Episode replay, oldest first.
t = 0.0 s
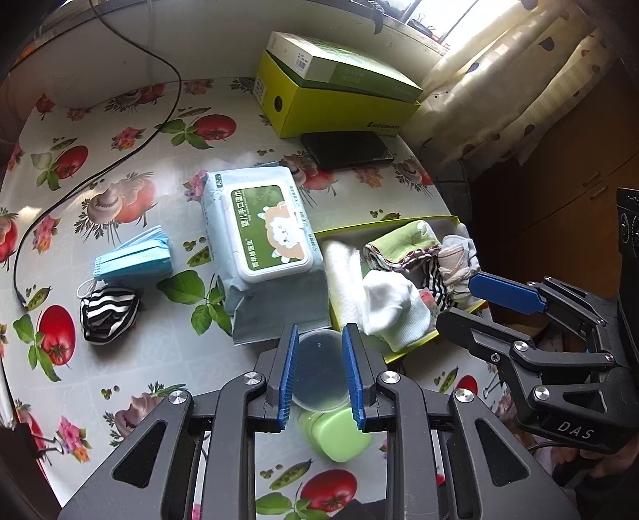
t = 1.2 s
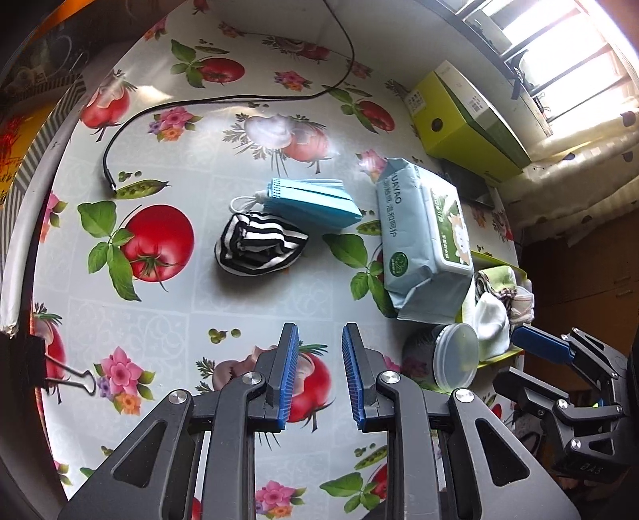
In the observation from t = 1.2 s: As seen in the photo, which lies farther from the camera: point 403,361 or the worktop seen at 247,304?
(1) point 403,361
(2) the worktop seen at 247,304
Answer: (1)
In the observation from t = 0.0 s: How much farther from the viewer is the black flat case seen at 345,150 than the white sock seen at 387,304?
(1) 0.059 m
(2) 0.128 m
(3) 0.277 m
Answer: (2)
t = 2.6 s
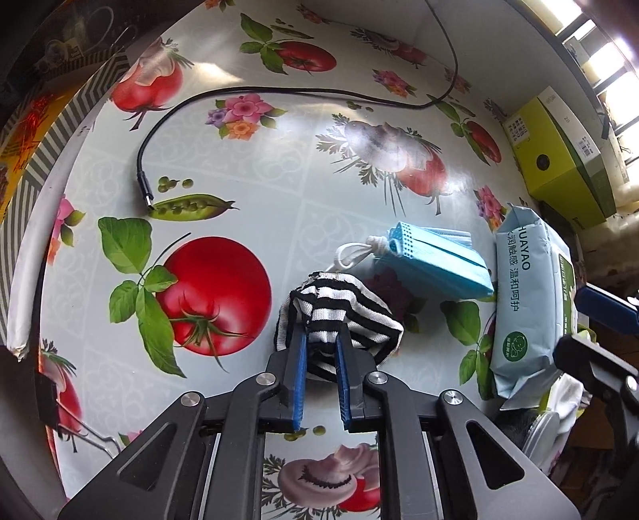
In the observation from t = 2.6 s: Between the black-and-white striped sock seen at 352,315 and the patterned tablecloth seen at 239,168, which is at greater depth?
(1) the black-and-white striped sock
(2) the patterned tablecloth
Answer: (2)
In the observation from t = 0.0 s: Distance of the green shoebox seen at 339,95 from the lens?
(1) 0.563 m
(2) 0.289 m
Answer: (2)
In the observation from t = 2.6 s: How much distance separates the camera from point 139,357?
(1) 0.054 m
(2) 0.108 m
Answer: (2)
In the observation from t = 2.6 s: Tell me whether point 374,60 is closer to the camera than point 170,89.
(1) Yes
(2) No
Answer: (2)
